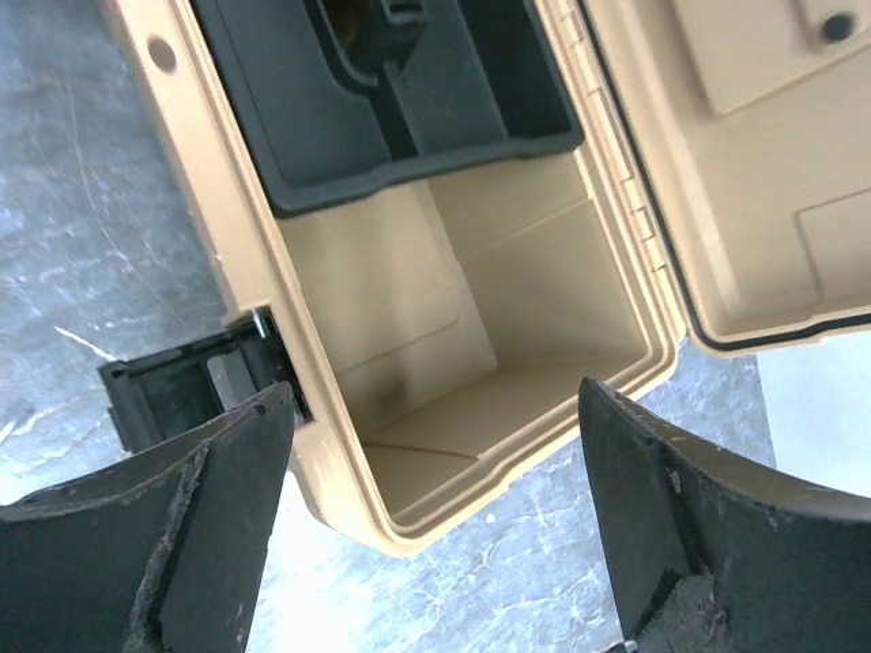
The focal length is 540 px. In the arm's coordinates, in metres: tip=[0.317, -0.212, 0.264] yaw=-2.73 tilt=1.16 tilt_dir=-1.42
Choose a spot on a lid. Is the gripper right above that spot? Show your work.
Lid: at (727, 108)
Spot straight below the gripper: (338, 413)
Error right in the image ≈ 0.200 m
Error up in the image ≈ 0.174 m
Image right, in the arm's axes = (cos(yaw), sin(yaw)) = (cos(-2.73), sin(-2.73)) = (-0.916, -0.400)
Image up, in the arm's axes = (-sin(yaw), cos(yaw)) = (0.400, -0.916)
Move = error right × image right + error up × image up = 0.200 × (-0.916, -0.400) + 0.174 × (0.400, -0.916) = (-0.114, -0.239) m
Goal = tip + move = (0.317, -0.212) + (-0.114, -0.239) = (0.203, -0.451) m
Distance to move = √((-0.114)² + (-0.239)²) = 0.265 m
Lined up (within 0.02 m)? 0.265 ≥ 0.02, so no
